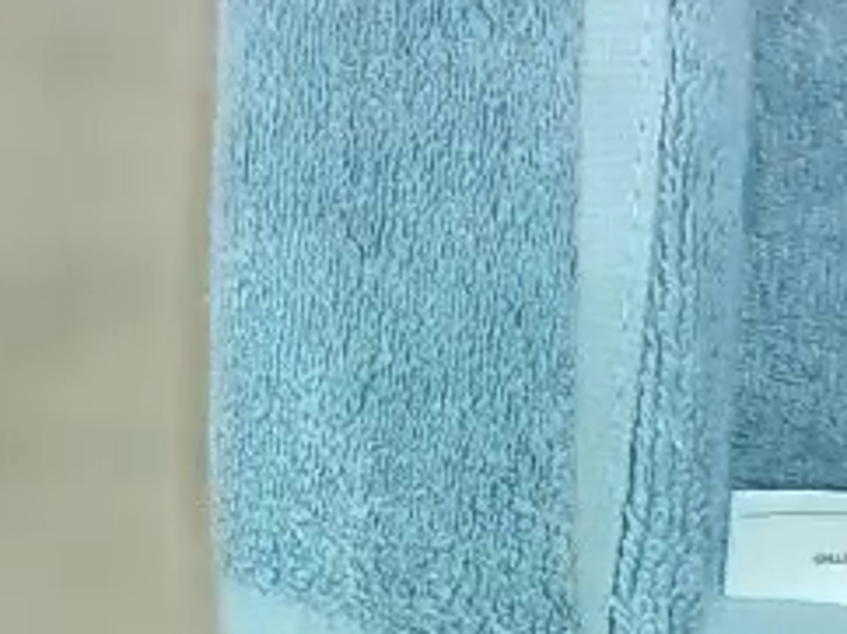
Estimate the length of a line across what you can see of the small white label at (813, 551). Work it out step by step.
Real size ≈ 2.1 cm
Opposite edges: (810, 599), (818, 491)
Size in pixels = sqrt((818 - 810)^2 + (599 - 491)^2) = 108 px
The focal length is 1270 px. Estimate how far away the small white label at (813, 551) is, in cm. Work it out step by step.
Depth = focal length * real size / size in pixels = 1270 * 2.1 / 108 = 24.7 cm
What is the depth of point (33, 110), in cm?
24.2
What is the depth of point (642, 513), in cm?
13.9
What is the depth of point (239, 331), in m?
0.241
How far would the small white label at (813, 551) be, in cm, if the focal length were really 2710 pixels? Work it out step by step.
Depth = focal length * real size / size in pixels = 2710 * 2.1 / 108 = 52.7 cm
